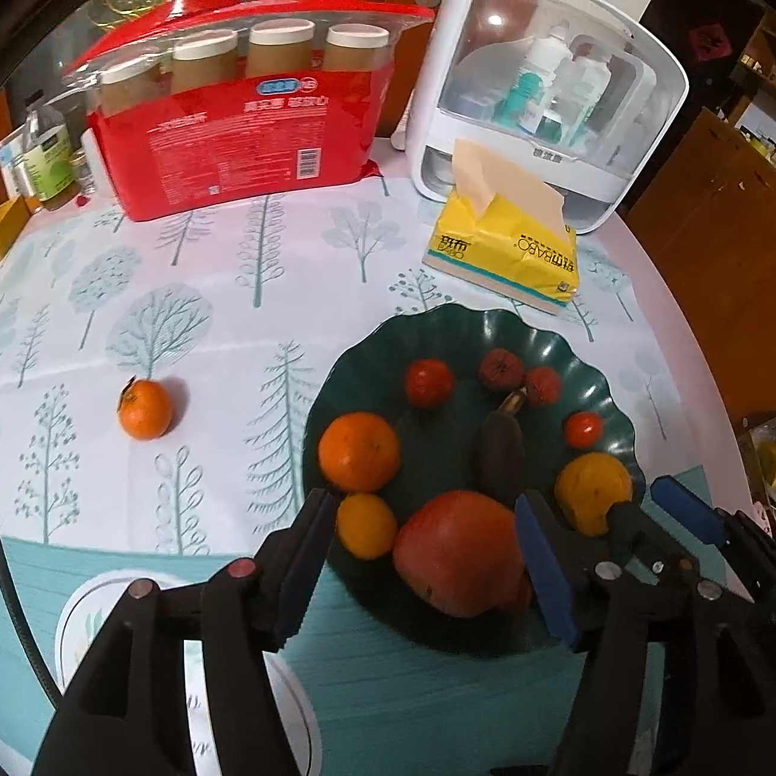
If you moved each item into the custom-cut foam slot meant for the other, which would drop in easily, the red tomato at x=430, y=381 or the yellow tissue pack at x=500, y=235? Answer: the red tomato
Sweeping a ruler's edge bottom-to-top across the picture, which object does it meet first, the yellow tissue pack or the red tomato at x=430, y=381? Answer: the red tomato
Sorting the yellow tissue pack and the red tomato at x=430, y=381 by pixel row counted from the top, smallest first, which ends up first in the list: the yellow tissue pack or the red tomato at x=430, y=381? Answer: the yellow tissue pack
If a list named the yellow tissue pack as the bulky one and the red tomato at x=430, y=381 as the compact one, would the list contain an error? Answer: no
